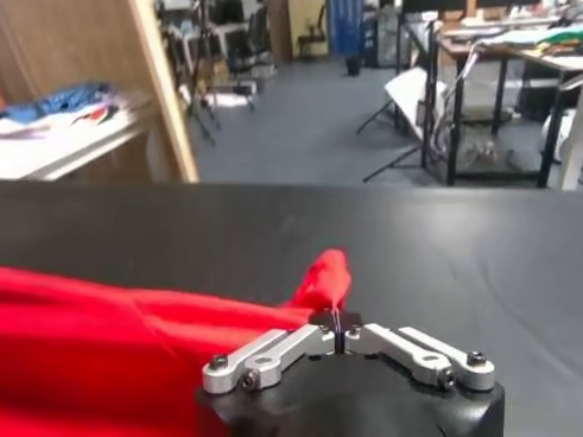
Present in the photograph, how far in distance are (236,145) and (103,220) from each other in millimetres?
2885

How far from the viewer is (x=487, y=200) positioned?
46.6cm

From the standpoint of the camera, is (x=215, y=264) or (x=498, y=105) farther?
(x=498, y=105)

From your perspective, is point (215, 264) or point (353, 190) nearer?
point (215, 264)

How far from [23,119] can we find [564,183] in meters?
1.713

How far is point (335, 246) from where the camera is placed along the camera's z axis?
42.0cm

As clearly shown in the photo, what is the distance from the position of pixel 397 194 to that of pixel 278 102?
4142 mm

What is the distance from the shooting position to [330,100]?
14.150 ft

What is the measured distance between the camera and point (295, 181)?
2.594 metres

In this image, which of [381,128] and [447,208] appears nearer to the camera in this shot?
[447,208]

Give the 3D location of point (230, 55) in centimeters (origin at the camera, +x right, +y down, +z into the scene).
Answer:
(-84.9, -230.7, 560.9)

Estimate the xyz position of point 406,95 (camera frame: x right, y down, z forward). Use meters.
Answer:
(0.870, -0.925, 2.902)

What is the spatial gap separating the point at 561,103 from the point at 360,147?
1391 mm

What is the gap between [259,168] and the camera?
9.354 ft

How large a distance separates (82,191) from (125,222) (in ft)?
0.517

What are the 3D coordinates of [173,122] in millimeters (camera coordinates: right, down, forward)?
(-315, -257, 1076)

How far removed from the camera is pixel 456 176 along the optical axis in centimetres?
223.3

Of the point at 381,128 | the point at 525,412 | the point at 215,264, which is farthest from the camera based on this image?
the point at 381,128

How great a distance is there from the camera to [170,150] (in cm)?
115.6

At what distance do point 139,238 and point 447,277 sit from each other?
1.158ft

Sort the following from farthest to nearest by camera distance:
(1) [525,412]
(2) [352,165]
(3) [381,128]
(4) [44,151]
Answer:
(3) [381,128] → (2) [352,165] → (4) [44,151] → (1) [525,412]

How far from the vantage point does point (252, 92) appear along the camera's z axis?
4740 millimetres

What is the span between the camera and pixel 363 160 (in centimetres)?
272.0
